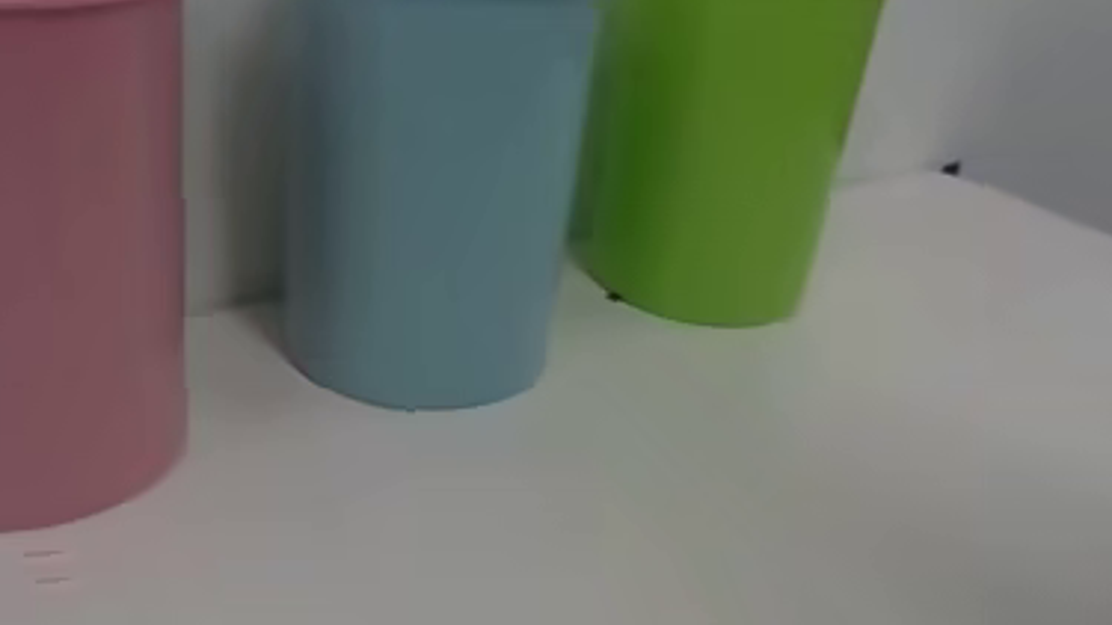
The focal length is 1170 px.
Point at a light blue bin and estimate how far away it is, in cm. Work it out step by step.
Position in the image: (437, 122)
Edges: (290, 162), (575, 168)
Apparent size = sqrt((575 - 290)^2 + (168 - 162)^2) = 285 px
Real size ≈ 14.4 cm
Distance from the camera = focal length * real size / apparent size = 1170 * 14.4 / 285 = 59.1 cm
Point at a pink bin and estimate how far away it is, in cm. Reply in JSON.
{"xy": [10, 140], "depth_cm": 41.6}
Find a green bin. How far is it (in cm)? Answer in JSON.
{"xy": [722, 102], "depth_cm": 68.6}
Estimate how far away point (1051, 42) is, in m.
1.132
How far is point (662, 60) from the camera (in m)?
0.694
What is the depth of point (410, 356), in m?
0.608
